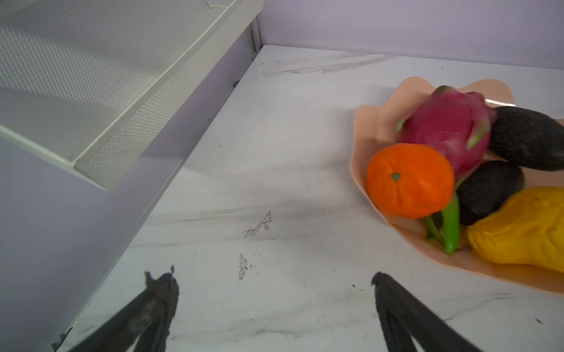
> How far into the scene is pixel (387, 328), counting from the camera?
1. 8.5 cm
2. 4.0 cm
1
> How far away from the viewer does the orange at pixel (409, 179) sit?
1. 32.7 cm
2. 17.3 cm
2
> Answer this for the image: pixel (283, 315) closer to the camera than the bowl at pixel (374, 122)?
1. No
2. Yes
2
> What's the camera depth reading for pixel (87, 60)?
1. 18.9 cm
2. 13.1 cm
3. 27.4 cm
1
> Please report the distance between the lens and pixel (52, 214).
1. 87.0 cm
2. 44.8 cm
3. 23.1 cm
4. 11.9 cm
3
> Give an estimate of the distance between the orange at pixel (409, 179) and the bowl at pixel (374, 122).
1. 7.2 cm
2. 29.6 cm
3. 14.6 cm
3
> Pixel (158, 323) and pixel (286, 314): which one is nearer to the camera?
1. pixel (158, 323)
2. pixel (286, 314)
1
